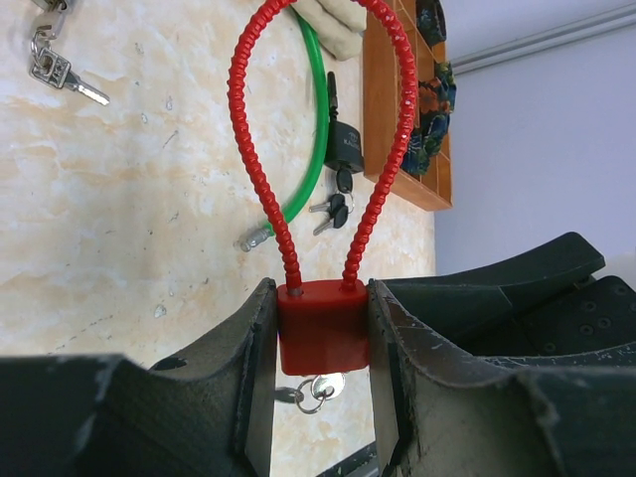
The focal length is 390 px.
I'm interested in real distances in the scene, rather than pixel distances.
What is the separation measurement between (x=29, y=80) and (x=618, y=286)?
0.31 meters

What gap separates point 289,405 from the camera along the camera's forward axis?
36.5 centimetres

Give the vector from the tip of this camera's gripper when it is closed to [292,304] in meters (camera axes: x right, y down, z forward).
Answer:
(-0.011, 0.003, -0.017)

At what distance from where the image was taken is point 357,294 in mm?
135

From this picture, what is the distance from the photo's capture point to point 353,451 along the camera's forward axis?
1.492 feet

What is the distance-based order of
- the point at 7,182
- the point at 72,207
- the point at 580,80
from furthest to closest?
the point at 580,80 > the point at 72,207 > the point at 7,182

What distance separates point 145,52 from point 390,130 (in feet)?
1.06

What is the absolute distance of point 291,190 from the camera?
15.33 inches

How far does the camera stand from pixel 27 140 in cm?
20.1

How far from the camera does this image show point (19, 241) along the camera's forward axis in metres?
0.20

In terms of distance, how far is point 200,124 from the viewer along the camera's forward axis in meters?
0.30

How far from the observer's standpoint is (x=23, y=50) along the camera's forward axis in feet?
0.66

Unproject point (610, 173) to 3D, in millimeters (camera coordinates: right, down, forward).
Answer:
(502, -115, 671)

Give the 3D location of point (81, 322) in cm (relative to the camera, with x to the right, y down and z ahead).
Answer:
(-13.7, 4.7, 21.8)

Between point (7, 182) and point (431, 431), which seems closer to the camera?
point (431, 431)

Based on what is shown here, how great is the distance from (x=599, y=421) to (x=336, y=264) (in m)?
0.42

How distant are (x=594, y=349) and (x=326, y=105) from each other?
0.35 meters

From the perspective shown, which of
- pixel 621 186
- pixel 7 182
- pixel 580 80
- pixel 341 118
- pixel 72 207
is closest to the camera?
pixel 7 182

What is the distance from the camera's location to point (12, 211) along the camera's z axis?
7.63 inches

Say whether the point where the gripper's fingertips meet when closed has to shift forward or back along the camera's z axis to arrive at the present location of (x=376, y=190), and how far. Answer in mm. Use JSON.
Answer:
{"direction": "back", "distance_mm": 18}

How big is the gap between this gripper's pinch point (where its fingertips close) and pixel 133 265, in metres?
0.15

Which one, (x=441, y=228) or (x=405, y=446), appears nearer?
(x=405, y=446)

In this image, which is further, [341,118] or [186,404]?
[341,118]

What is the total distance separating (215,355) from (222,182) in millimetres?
249

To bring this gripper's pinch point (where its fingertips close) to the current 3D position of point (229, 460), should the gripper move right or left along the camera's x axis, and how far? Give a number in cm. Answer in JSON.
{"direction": "left", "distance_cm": 1.9}

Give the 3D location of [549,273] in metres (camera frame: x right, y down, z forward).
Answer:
(0.108, 0.017, 0.184)

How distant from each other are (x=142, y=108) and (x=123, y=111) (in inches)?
0.55
